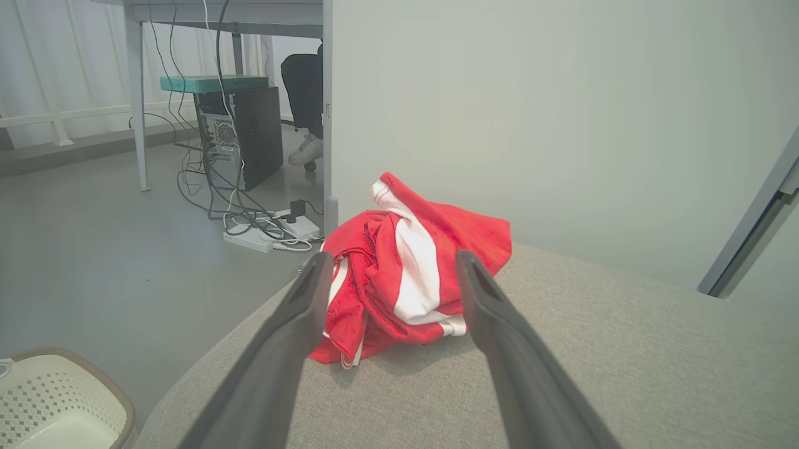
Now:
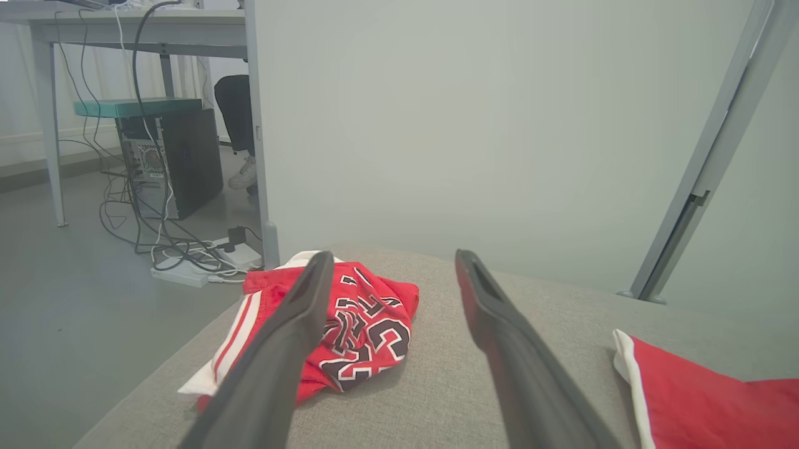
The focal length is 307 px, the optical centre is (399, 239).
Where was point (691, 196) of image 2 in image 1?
[779, 193]
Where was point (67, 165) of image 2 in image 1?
[147, 136]
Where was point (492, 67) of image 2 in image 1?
[569, 46]
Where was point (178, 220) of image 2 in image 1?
[246, 191]
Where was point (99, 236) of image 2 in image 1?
[178, 201]
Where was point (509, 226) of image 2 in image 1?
[571, 212]
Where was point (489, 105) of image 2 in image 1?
[563, 86]
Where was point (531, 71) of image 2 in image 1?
[612, 51]
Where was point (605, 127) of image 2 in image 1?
[688, 113]
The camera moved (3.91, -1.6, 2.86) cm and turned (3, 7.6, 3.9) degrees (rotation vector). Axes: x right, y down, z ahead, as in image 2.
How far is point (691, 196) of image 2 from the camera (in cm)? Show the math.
Same point in image 1: (779, 193)
Lens distortion: too large to triangulate
Depth ~ 62.6 cm
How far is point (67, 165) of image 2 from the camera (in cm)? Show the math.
Same point in image 1: (147, 136)
Lens distortion: too large to triangulate
Depth ~ 183.4 cm
